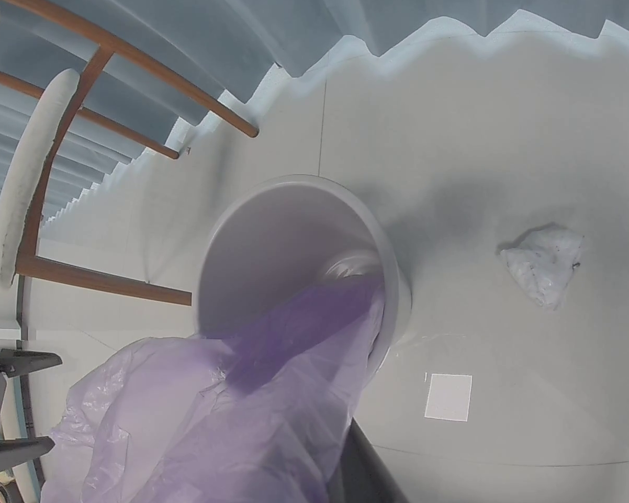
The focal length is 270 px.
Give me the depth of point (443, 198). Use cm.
Somewhere near 40.6 centimetres.

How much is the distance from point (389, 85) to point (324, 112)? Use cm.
Around 14.5 centimetres.

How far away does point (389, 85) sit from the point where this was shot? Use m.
It's roughly 0.489 metres from the lens.

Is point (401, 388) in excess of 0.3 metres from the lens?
yes

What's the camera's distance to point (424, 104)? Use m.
Its depth is about 0.447 metres.

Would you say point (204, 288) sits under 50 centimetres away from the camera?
yes

